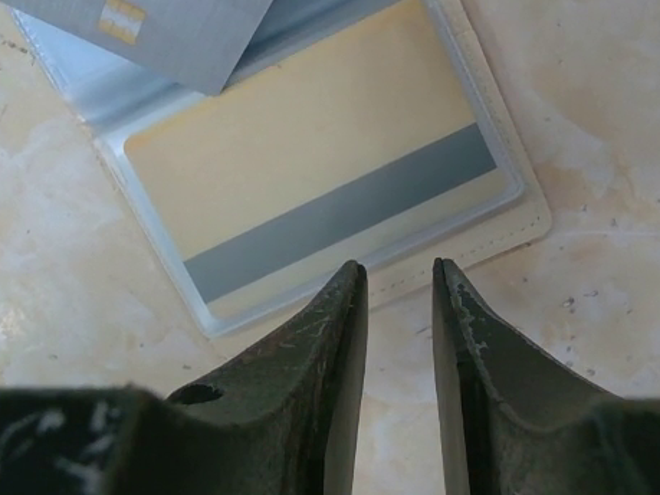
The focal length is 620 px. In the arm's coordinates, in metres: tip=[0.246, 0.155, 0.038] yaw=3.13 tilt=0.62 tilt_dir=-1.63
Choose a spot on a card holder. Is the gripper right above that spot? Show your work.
Card holder: pixel (350, 159)
Going straight down, the gripper lands at: (398, 243)
Gap right in the image ~ -0.013 m
Gap up in the image ~ 0.023 m
Image right, in the arm's axes = (cos(yaw), sin(yaw)) = (cos(3.13), sin(3.13)) = (-1.000, 0.012)
Image up, in the arm's axes = (-sin(yaw), cos(yaw)) = (-0.012, -1.000)
Move = gap right * image right + gap up * image up = -0.013 * (-1.000, 0.012) + 0.023 * (-0.012, -1.000) = (0.013, -0.023) m
Target = tip + move = (0.246, 0.155) + (0.013, -0.023) = (0.259, 0.132) m
Distance to move = sqrt(0.013**2 + (-0.023)**2) = 0.026 m
Lined up (within 0.02 m)? 0.026 >= 0.02, so no
